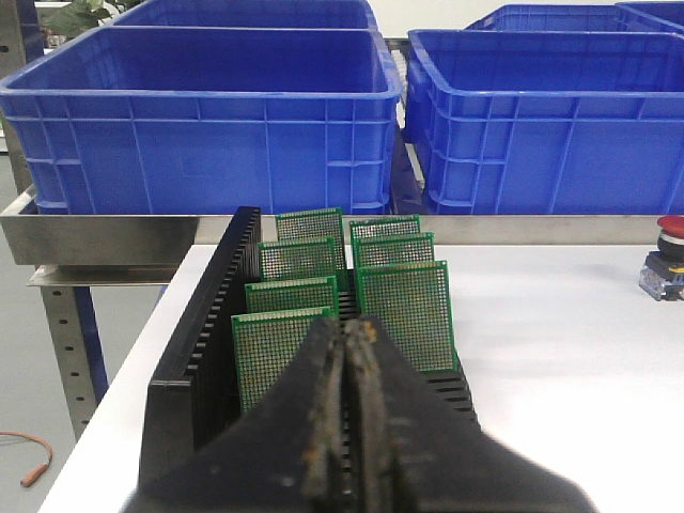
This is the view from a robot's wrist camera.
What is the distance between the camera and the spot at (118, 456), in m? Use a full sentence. Looking through the camera, the spot at (118, 456) is about 0.337m away.
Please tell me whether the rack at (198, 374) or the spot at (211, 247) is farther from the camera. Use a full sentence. Measured from the camera, the farther of the rack at (198, 374) and the spot at (211, 247) is the spot at (211, 247).
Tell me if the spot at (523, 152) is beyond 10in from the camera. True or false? true
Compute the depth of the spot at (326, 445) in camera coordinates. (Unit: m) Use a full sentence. Measured from the camera, the spot at (326, 445) is 0.068m away.
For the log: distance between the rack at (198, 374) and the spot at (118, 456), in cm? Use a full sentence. The distance of the rack at (198, 374) from the spot at (118, 456) is about 11.9cm.
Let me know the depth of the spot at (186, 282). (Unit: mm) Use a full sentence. From the lens, the spot at (186, 282) is about 526mm away.
